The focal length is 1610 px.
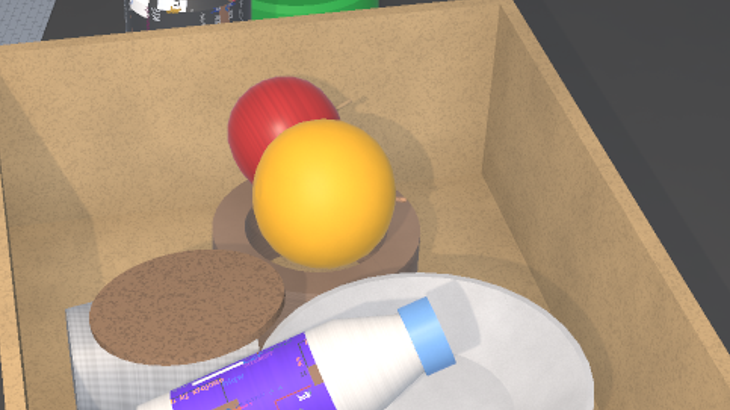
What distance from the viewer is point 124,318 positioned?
741mm

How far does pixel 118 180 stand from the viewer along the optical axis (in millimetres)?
917

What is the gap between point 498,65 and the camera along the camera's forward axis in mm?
923

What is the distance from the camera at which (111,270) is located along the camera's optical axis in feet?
2.92

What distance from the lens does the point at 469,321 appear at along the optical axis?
74.9 cm

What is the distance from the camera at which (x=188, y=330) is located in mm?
726

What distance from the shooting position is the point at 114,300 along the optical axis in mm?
755

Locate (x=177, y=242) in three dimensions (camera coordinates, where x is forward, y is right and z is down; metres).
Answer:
(0.913, -0.107, 0.021)

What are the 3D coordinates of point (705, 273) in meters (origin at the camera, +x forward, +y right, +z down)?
(0.917, 0.190, 0.038)

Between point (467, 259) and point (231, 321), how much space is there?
0.22 m

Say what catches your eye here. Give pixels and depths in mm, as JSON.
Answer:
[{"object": "bottle", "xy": [289, 397], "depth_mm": 637}, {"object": "plate", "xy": [461, 409], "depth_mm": 715}, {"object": "coaster", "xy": [186, 307], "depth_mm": 743}]

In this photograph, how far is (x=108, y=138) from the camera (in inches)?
35.34
